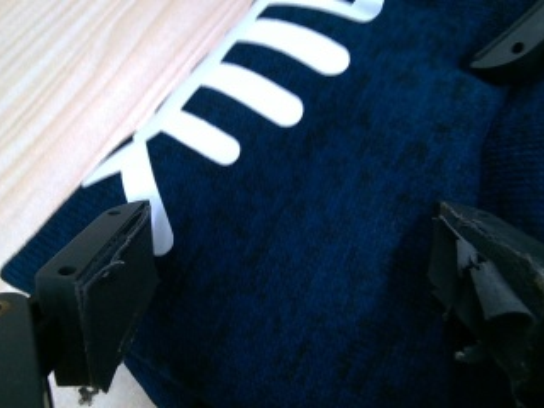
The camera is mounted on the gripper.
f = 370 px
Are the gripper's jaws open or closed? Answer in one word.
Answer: Open
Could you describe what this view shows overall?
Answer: Dark navy fabric with a white printed design of rounded bars branching off a line, a bit like ribs on a spine, fills most of the view. It lies on a pale surface with a light wood grain. Worn black gripper parts reach in from the left and right edges.
Distance of pixel column 106, row 313 from the lens? Tell me briefly.
Answer: About 7.0 centimeters from the camera.
Which has the lower depth value, pixel column 267, row 228 or pixel column 400, row 77? Tell me briefly.
Answer: Pixel column 267, row 228, by the look of it.
Which one is more distant from the lens: the cloth at column 323, row 213 or pixel column 135, row 276? Answer in a sentence.
Answer: The cloth at column 323, row 213 is deeper.
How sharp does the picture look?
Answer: Somewhat soft and grainy
